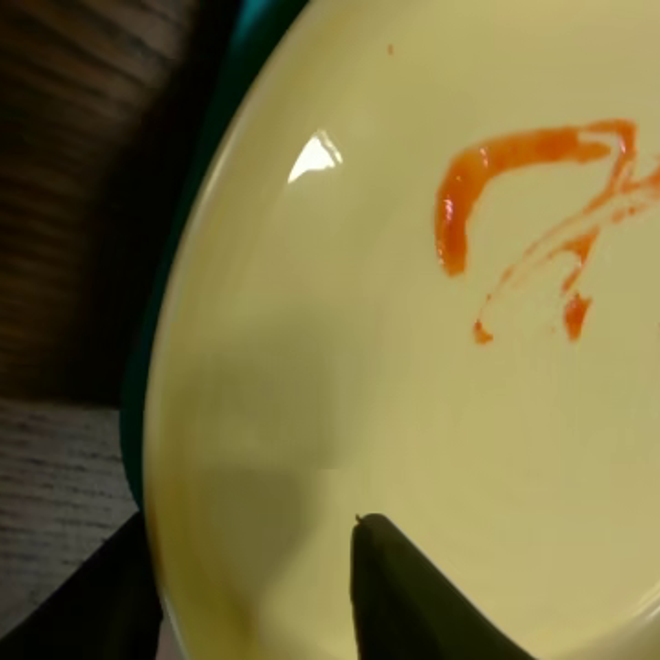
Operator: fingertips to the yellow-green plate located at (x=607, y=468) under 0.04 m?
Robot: Nope
